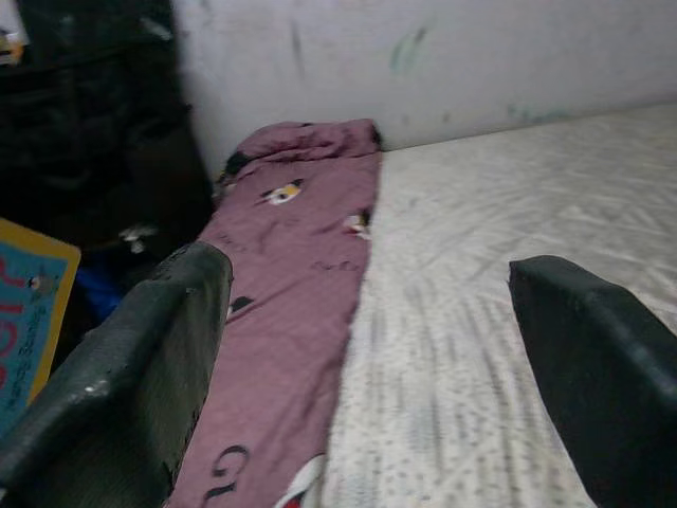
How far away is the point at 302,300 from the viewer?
2.460 ft

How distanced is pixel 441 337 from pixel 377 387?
127mm

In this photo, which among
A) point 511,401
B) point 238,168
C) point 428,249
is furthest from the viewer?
point 238,168

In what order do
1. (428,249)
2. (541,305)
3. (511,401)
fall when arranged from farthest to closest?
(428,249) → (511,401) → (541,305)

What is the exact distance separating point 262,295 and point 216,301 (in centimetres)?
71.5

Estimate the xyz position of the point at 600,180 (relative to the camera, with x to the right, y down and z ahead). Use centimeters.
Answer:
(56.0, -14.6, 91.6)

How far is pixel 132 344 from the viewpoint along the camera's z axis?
2.40 inches

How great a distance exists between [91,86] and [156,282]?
1.073m

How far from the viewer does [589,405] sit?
0.241 feet

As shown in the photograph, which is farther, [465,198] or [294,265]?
[465,198]

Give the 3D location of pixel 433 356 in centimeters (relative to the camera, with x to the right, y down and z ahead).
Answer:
(13.3, 15.1, 60.3)

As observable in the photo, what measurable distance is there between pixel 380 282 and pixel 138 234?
0.775 meters

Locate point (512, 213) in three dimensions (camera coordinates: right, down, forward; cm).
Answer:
(35.7, -7.3, 88.0)

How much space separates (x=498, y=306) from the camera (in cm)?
65.8

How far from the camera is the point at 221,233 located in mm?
1032

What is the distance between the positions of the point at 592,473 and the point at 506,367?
1.730 ft

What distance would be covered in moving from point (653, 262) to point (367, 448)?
20.69 inches

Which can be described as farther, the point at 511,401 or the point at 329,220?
the point at 329,220

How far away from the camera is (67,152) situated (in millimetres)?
1008

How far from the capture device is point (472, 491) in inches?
17.25

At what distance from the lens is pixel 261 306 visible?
763 millimetres

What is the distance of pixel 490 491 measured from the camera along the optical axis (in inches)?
17.10
